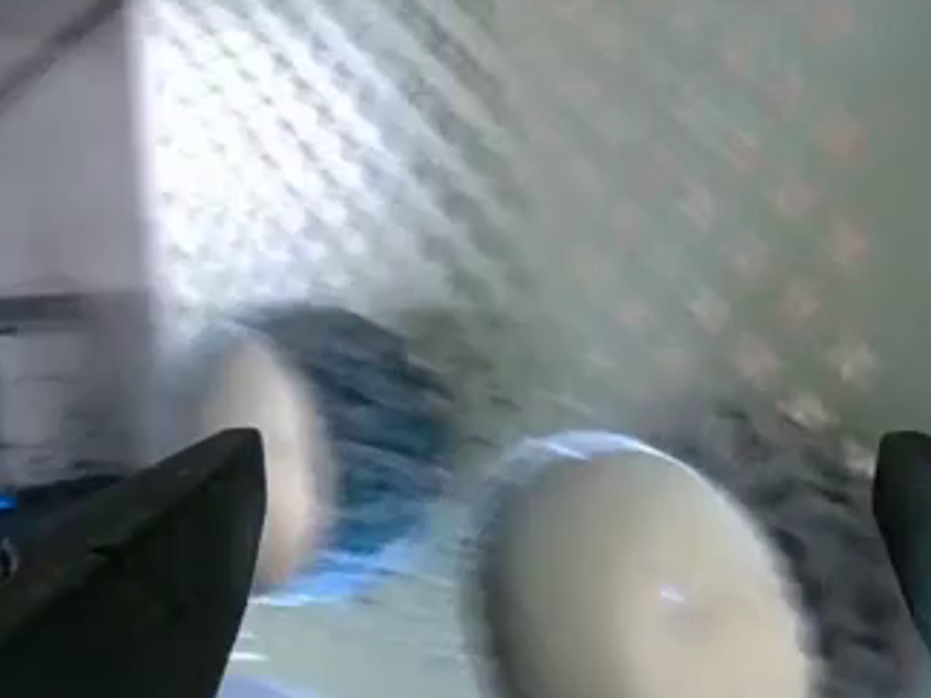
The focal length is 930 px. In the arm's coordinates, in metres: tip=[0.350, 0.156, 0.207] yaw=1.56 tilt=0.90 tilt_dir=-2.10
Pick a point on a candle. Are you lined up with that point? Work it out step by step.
Candle: at (645, 639)
Spot straight below the gripper: (660, 481)
Offset right in the image ~ -0.005 m
Offset up in the image ~ -0.021 m
Image right, in the arm's axes = (cos(yaw), sin(yaw)) = (cos(1.56), sin(1.56)) = (0.011, 1.000)
Image up, in the arm's axes = (-sin(yaw), cos(yaw)) = (-1.000, 0.011)
Move = offset right * image right + offset up * image up = -0.005 * (0.011, 1.000) + (-0.021) * (-1.000, 0.011) = (0.021, -0.005) m
Target = tip + move = (0.350, 0.156) + (0.021, -0.005) = (0.371, 0.151) m
Distance to move = sqrt(0.021**2 + (-0.005)**2) = 0.022 m
Lined up (within 0.02 m)? 0.022 >= 0.02, so no
